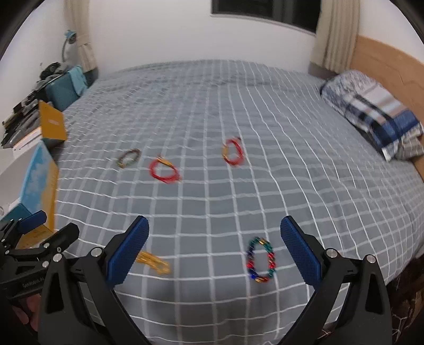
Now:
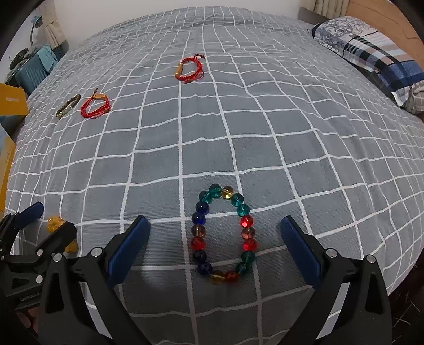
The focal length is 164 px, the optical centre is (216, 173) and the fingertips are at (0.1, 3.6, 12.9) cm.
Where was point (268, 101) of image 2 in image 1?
[284, 185]
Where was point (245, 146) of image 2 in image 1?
[271, 216]
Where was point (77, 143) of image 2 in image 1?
[157, 201]
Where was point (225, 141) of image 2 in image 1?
[261, 214]
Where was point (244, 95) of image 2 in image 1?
[270, 179]
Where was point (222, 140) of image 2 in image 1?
[259, 213]
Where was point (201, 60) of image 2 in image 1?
[239, 143]
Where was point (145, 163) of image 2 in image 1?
[217, 223]
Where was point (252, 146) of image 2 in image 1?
[275, 216]
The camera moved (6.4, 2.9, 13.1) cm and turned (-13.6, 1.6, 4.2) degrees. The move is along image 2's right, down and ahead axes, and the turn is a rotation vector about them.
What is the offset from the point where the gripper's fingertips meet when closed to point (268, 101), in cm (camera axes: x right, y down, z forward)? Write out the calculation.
Match in image 1: (284, 185)
Lens distortion: too large to triangulate
Estimated depth ≈ 18.7 cm
Right of the camera ≈ 6.6 cm
Down from the camera ≈ -9.1 cm
Offset = (right, down, depth) - fingertips = (6.6, -9.1, 18.7) - (0.1, 3.6, 12.9) = (6.5, -12.7, 5.8) cm
Would closing now pinch that exact spot? no
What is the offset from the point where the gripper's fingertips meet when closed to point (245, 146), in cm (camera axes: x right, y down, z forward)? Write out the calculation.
Match in image 1: (271, 216)
Lens distortion: too large to triangulate
Estimated depth ≈ 15.1 cm
Right of the camera = (x - centre x) * depth / focal length = (245 - 216) * 15.1 / 164 = 2.7 cm
Down from the camera = (y - centre y) * depth / focal length = (146 - 173) * 15.1 / 164 = -2.5 cm
Offset = (right, down, depth) - fingertips = (2.7, -2.5, 15.1) - (0.1, 3.6, 12.9) = (2.6, -6.1, 2.2) cm
Would closing now pinch that exact spot? no
